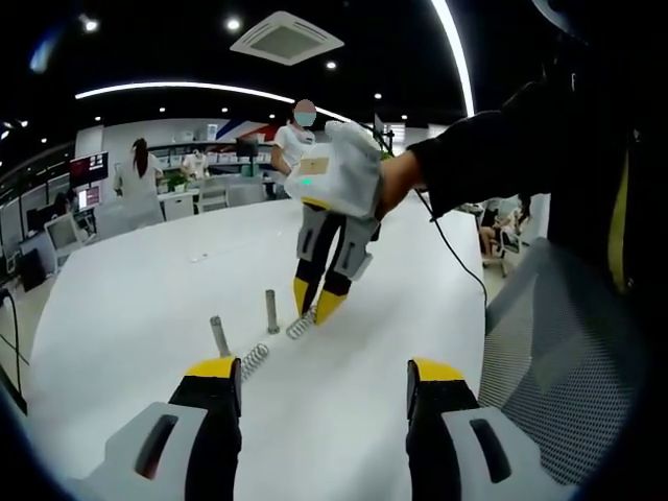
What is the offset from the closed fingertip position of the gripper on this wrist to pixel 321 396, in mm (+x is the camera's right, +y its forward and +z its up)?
(-10, 69, -74)

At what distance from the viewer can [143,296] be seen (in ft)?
0.966

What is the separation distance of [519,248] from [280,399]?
3478 millimetres

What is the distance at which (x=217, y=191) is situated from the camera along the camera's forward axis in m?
2.633

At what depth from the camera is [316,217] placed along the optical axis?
0.234 metres

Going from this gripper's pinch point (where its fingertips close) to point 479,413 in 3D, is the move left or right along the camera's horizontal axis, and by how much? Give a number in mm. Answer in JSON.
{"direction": "right", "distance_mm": 49}

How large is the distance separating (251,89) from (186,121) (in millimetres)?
2230

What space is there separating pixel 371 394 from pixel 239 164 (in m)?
5.611

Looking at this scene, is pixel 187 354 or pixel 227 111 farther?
pixel 227 111

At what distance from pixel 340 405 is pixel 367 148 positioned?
0.222 meters

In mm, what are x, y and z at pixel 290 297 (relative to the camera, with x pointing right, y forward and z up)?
(-61, 346, -62)

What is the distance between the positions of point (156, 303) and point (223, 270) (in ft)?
0.534

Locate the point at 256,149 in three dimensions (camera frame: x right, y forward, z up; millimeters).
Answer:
(-1412, 3757, 2124)

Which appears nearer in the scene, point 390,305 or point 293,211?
point 390,305

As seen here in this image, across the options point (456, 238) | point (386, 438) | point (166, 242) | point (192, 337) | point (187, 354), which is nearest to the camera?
point (386, 438)

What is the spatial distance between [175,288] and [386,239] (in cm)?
59.1

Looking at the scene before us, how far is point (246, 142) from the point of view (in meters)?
3.610

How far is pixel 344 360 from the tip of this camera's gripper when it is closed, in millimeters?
129

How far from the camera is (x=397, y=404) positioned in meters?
0.174

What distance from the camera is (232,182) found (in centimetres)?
270.1

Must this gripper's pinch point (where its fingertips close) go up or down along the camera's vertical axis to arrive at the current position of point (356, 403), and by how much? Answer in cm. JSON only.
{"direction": "down", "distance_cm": 7.9}

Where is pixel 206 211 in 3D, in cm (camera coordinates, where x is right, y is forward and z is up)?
(-164.7, 259.4, 64.1)

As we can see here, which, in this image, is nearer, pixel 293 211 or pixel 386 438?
pixel 386 438

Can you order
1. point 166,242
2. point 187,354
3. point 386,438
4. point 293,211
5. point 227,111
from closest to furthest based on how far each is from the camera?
1. point 386,438
2. point 187,354
3. point 166,242
4. point 293,211
5. point 227,111

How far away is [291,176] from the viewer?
0.170 m

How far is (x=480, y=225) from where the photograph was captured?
288.0 centimetres

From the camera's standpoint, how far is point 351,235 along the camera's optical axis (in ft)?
0.715
